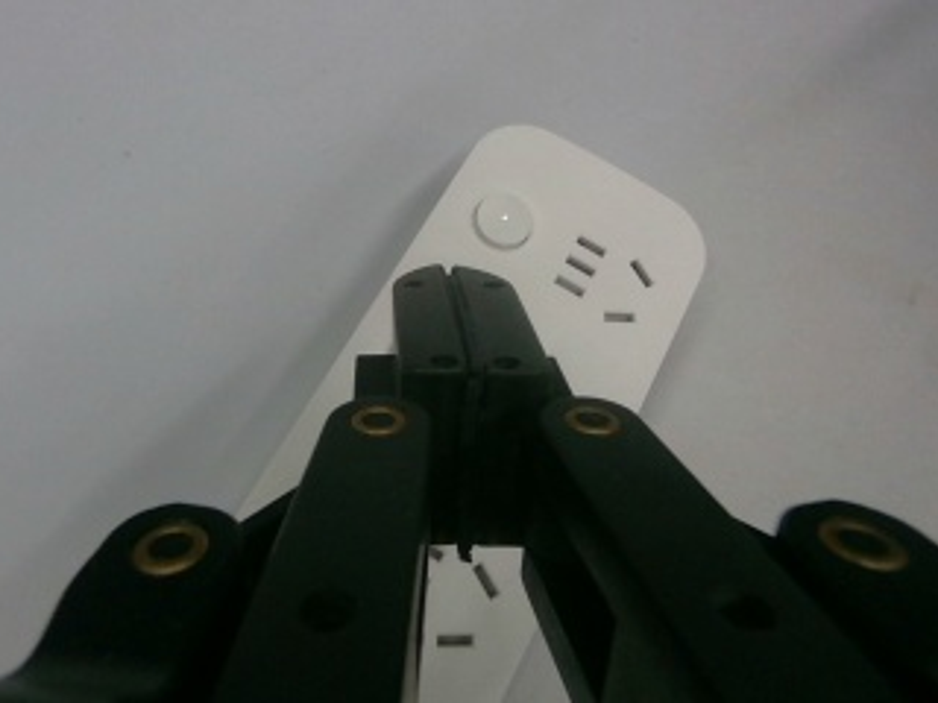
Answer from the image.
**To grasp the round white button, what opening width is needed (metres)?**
0.014 meters

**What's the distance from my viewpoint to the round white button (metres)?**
0.162 meters

